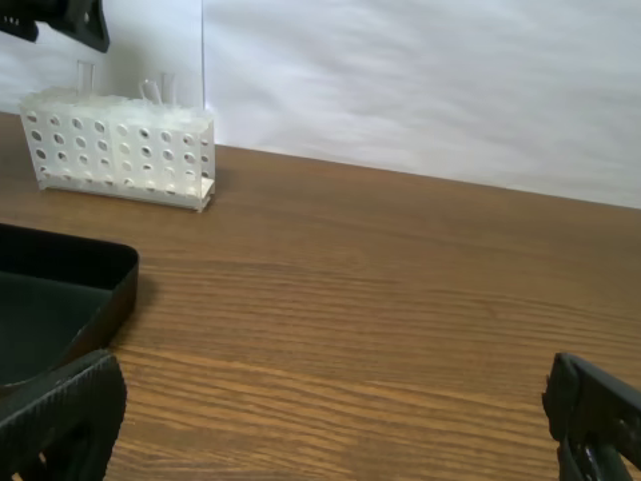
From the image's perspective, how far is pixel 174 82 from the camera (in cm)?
59.2

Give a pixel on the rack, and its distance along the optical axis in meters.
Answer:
(123, 154), 0.453 meters

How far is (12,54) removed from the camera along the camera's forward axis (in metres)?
0.593

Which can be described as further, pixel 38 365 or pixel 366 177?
pixel 366 177

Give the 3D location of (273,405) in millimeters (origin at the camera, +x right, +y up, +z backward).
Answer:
(-30, -107, -283)

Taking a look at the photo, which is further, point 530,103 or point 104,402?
point 530,103

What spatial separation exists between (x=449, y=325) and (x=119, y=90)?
52.9 centimetres

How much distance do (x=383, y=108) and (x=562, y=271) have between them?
0.983 ft

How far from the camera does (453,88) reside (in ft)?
1.831

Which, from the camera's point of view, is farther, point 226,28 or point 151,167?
point 226,28

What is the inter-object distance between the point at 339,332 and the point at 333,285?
0.058 metres

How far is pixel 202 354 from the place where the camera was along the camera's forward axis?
12.26 inches

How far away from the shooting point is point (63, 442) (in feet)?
0.266

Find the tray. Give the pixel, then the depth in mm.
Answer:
(2,307), 325 mm

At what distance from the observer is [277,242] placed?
0.442m

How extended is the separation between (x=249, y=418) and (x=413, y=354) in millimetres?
134

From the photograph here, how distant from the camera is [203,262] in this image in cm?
40.1

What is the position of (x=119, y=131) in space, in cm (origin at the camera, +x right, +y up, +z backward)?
(-19.9, 10.8, -44.1)

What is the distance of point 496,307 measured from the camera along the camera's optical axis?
0.394 metres
